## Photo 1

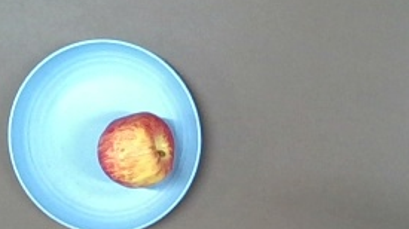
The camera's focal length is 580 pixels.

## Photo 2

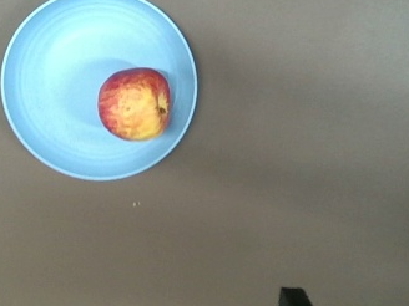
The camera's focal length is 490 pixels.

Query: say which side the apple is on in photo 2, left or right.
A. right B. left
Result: B.
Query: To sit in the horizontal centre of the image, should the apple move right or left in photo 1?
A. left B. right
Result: B.
